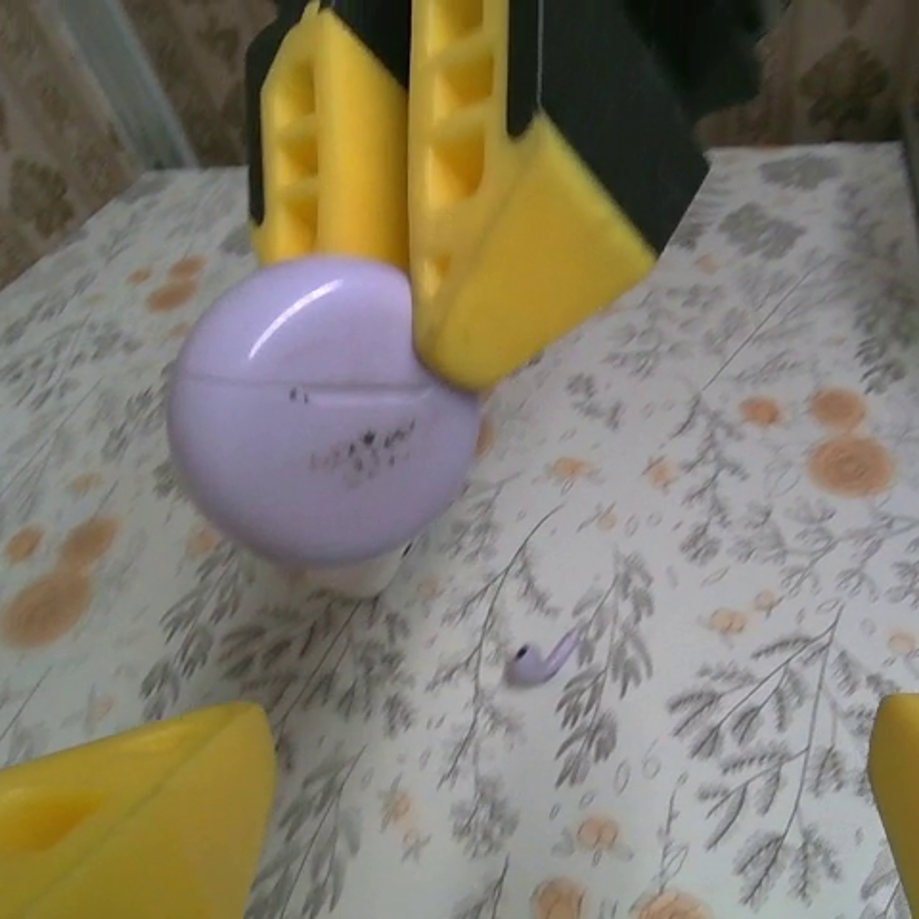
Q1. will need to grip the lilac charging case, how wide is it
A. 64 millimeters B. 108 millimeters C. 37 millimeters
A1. C

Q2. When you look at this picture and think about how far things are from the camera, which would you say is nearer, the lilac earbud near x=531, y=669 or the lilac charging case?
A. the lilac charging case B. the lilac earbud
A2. A

